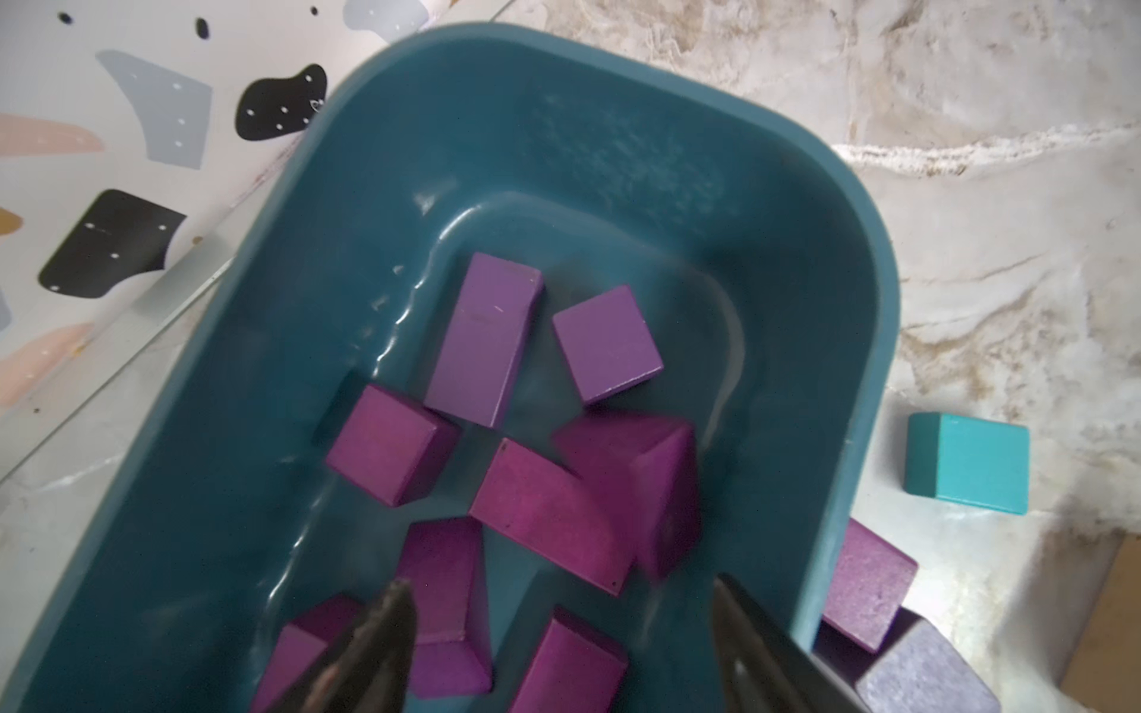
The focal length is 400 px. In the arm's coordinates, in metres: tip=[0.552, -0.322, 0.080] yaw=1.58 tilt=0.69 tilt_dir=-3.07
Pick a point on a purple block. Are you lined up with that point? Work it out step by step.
Purple block: pixel (477, 365)
Going straight down, the gripper lands at: (570, 558)
Gap right in the image ≈ -0.032 m
Gap up in the image ≈ 0.061 m
Image right, in the arm's axes = (cos(yaw), sin(yaw)) = (cos(1.58), sin(1.58)) = (-0.009, 1.000)
Image up, in the arm's axes = (-sin(yaw), cos(yaw)) = (-1.000, -0.009)
Move = gap right × image right + gap up × image up = -0.032 × (-0.009, 1.000) + 0.061 × (-1.000, -0.009) = (-0.061, -0.033) m
New position = tip + move = (0.552, -0.322) + (-0.061, -0.033) = (0.491, -0.355) m
Length of the move = √((-0.061)² + (-0.033)²) = 0.069 m
Lined up (within 0.02 m)? 0.069 ≥ 0.02, so no
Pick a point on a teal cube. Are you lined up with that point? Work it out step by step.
Teal cube: pixel (968, 456)
Going straight down, the gripper lands at: (570, 558)
Gap right in the image ≈ 0.136 m
Gap up in the image ≈ 0.031 m
Image right, in the arm's axes = (cos(yaw), sin(yaw)) = (cos(1.58), sin(1.58)) = (-0.009, 1.000)
Image up, in the arm's axes = (-sin(yaw), cos(yaw)) = (-1.000, -0.009)
Move = gap right × image right + gap up × image up = 0.136 × (-0.009, 1.000) + 0.031 × (-1.000, -0.009) = (-0.032, 0.136) m
New position = tip + move = (0.552, -0.322) + (-0.032, 0.136) = (0.520, -0.186) m
Length of the move = √((-0.032)² + 0.136²) = 0.140 m
Lined up (within 0.02 m)? 0.140 ≥ 0.02, so no
